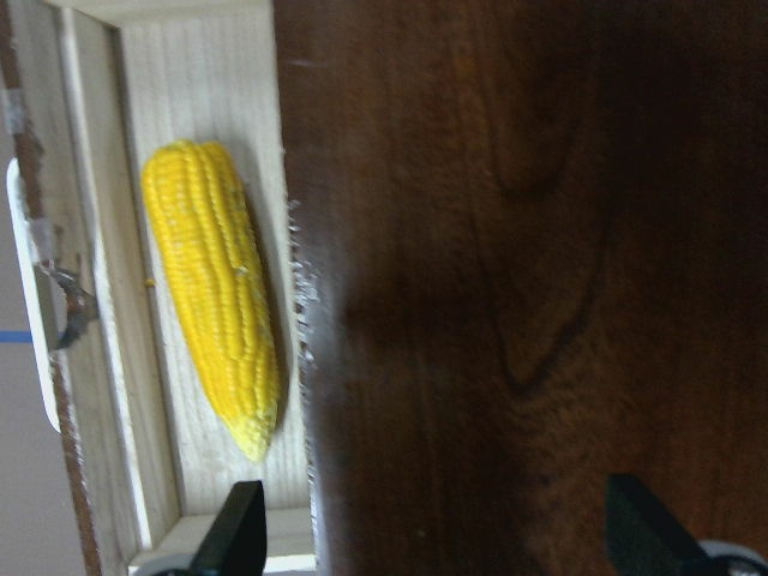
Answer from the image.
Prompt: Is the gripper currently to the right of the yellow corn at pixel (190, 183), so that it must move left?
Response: yes

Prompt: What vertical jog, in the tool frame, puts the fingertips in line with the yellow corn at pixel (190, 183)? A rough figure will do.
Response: The gripper should go 10 centimetres up.

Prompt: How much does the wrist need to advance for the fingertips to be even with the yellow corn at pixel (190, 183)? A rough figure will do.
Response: 13 centimetres in the pointing direction.

